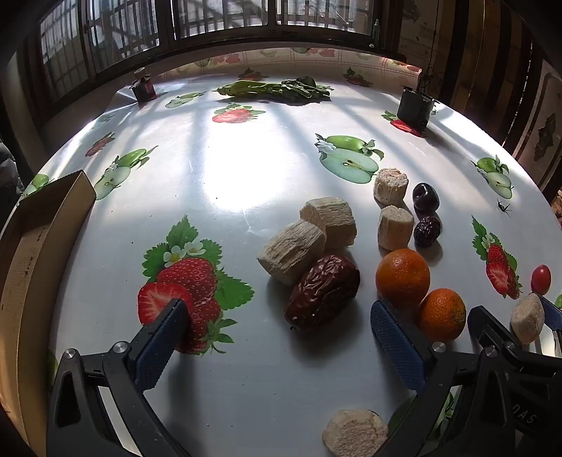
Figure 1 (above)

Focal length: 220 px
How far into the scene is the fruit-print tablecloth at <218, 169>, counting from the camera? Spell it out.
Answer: eighteen centimetres
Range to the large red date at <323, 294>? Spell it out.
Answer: nine centimetres
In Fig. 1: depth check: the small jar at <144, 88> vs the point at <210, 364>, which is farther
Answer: the small jar at <144, 88>
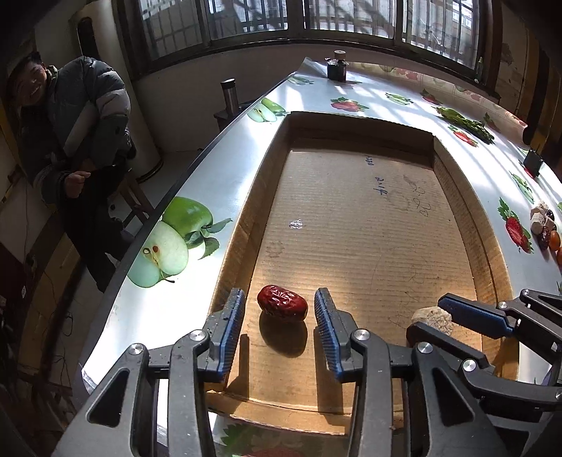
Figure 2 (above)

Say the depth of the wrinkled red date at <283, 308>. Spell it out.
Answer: eleven centimetres
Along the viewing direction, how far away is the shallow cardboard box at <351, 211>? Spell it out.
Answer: eighteen centimetres
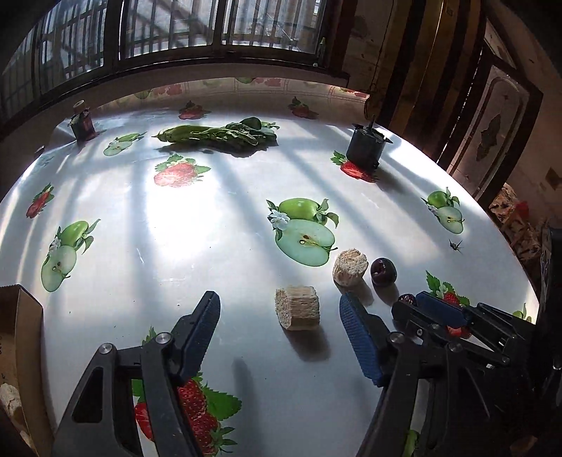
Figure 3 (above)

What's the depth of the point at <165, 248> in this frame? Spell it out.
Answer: seventeen centimetres
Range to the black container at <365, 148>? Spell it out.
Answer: thirty centimetres
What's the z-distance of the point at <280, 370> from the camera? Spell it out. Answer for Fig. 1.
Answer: nine centimetres
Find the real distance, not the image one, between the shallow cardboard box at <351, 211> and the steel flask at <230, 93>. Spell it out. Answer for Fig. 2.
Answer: one hundred five centimetres
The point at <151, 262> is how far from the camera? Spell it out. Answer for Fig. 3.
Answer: sixteen centimetres
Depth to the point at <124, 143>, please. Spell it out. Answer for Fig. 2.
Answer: sixty-six centimetres
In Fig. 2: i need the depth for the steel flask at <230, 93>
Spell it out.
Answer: ninety centimetres
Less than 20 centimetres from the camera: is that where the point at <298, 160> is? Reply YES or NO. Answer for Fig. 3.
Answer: NO
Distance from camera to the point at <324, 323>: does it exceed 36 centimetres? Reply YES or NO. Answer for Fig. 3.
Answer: NO
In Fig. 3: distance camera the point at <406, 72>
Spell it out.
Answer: eighty-one centimetres
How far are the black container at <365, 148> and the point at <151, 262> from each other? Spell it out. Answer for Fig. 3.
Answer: thirty-three centimetres
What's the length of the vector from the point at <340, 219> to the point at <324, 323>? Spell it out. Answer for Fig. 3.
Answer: twelve centimetres
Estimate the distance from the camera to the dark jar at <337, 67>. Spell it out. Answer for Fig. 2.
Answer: forty-five centimetres
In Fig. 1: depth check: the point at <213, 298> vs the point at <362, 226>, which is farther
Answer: the point at <362, 226>
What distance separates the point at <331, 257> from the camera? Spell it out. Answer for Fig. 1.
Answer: eleven centimetres
